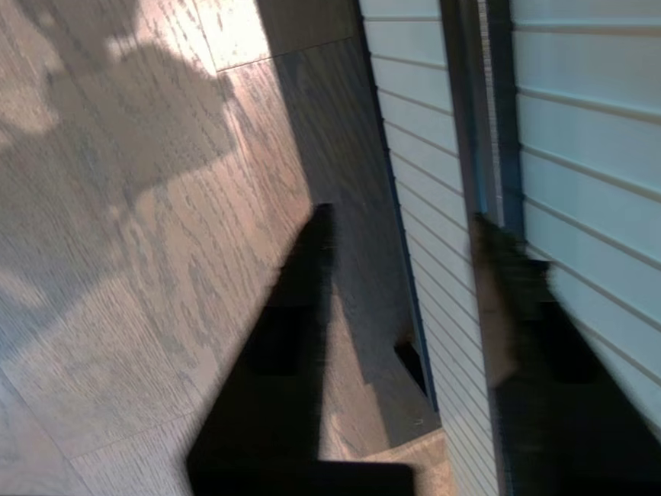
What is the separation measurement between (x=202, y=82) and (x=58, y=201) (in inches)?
5.91

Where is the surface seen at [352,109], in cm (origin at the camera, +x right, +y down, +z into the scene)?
(2.1, -12.4, 44.3)

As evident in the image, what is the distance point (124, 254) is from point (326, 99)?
222mm

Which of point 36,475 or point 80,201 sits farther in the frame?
point 36,475

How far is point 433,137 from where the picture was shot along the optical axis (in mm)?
249

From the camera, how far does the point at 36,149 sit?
15.30 inches

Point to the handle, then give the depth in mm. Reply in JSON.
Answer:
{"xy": [479, 91], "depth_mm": 175}

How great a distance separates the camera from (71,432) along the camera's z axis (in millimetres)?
490

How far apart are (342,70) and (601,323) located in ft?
1.068

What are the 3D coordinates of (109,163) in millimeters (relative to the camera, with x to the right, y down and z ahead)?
(-177, -68, 406)

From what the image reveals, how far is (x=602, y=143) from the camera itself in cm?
14.1

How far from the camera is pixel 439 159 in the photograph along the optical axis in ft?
0.820

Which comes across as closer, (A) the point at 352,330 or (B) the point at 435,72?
(B) the point at 435,72

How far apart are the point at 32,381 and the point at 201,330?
0.502 ft

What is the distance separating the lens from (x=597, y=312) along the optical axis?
0.562ft

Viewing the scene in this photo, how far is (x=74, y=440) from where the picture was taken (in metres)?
0.494

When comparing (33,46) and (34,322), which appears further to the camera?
(34,322)

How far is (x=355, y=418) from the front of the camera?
58.9 cm
